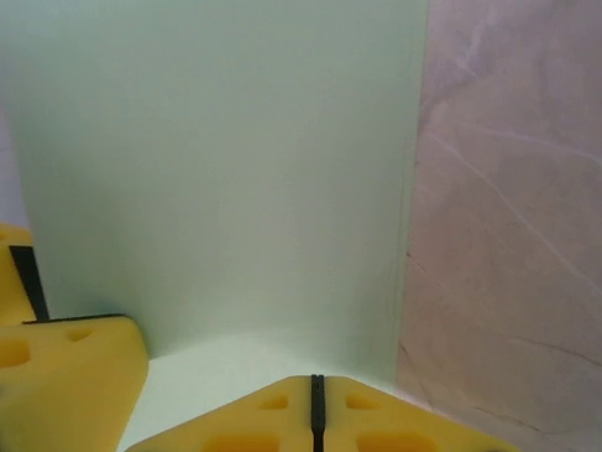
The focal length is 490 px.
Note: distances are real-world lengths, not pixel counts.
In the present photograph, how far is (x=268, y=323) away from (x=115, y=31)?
68 millimetres

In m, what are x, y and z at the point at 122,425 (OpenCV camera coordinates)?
(-0.037, 0.041, 0.101)

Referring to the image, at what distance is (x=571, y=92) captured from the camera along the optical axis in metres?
0.065

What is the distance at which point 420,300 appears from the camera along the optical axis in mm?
88

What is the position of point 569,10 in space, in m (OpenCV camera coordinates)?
(0.035, -0.028, 0.063)

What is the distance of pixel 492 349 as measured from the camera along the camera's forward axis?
0.084 metres

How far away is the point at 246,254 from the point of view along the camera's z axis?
0.334 feet

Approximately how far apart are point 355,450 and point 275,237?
0.147 ft

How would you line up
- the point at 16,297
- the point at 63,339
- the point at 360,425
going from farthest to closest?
the point at 16,297 > the point at 63,339 > the point at 360,425

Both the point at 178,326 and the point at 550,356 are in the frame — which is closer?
the point at 550,356

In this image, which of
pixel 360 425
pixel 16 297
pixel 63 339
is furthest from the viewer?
pixel 16 297

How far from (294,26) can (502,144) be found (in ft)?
0.131

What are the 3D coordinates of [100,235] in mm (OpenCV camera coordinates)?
(-46, 2, 113)

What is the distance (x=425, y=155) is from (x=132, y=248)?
68mm

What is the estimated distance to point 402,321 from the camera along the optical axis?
9.2cm

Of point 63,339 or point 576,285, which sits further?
point 63,339

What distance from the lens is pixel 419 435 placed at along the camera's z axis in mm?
70

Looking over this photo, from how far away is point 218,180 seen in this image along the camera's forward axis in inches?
3.89

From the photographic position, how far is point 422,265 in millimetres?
86

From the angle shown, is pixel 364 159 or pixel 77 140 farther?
pixel 77 140

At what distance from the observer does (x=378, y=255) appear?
90 millimetres

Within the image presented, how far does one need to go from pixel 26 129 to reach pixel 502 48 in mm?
101

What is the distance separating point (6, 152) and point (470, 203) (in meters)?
0.144
